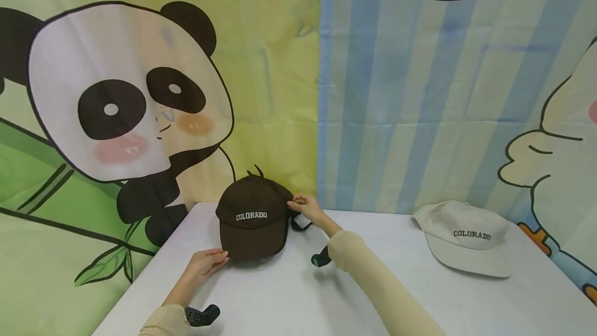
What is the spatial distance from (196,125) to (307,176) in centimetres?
35.1

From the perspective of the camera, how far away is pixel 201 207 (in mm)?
774

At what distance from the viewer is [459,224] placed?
23.93 inches

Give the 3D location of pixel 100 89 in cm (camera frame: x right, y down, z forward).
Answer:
(-41.1, -18.0, 48.5)

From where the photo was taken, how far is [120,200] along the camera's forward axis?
55.3 centimetres

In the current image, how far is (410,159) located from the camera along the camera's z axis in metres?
0.636

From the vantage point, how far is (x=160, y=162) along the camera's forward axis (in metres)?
0.601

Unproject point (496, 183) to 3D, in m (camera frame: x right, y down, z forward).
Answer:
(0.547, 0.048, 0.649)

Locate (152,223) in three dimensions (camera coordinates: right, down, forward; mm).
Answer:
(-394, 167, 630)

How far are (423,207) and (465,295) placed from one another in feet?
0.850

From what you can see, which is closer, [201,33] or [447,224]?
[201,33]

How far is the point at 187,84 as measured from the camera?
589 millimetres

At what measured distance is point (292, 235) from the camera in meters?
0.661

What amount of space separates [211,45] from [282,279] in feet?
2.030

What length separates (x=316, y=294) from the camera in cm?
51.6

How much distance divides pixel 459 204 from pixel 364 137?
0.351 m

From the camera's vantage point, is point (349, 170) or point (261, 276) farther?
point (349, 170)

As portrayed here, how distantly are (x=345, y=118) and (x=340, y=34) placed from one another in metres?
0.198

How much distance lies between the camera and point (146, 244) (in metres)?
0.615

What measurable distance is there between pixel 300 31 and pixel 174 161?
501 mm

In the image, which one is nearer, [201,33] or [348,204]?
[201,33]
